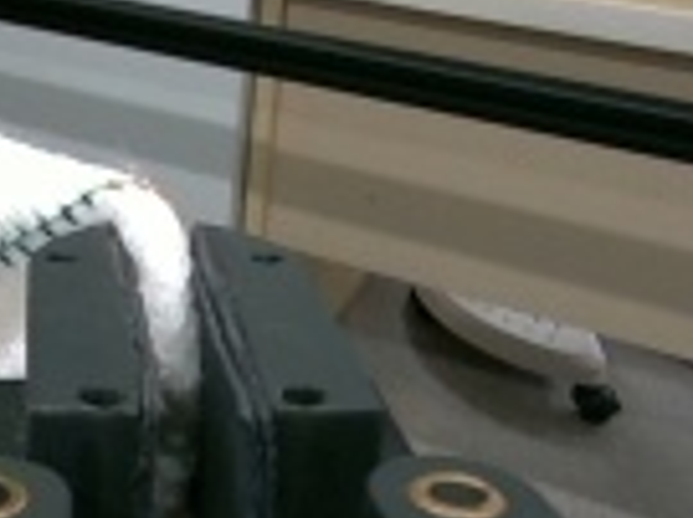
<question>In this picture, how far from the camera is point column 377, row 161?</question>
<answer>4.7 feet.</answer>
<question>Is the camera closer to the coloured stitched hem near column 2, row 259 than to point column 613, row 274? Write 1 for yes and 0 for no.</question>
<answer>1</answer>
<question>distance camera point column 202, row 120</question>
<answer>4.7 feet.</answer>
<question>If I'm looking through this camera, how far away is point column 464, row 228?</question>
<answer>4.7 feet.</answer>
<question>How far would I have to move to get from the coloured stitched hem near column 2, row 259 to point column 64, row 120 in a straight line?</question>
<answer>4.8 feet.</answer>
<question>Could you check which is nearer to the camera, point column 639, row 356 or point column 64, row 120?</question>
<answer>Point column 64, row 120.</answer>
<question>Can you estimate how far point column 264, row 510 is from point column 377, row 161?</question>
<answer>4.5 feet.</answer>
